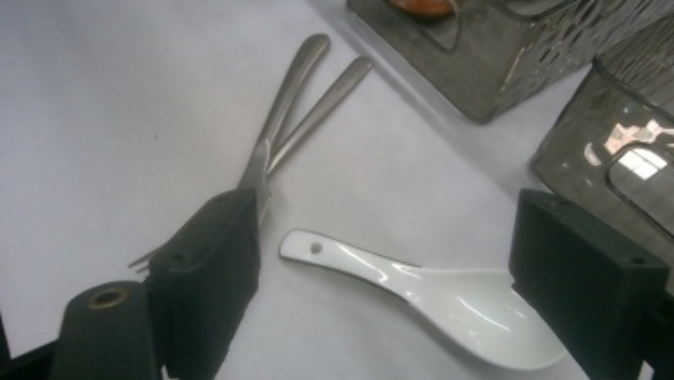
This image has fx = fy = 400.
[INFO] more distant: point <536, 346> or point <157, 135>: point <157, 135>
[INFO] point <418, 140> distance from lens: 237 mm
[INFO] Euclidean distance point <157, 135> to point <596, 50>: 286 mm
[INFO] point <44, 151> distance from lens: 235 mm
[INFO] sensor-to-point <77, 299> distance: 65 mm
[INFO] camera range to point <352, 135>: 239 mm
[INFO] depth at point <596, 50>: 254 mm
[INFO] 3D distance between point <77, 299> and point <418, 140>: 200 mm
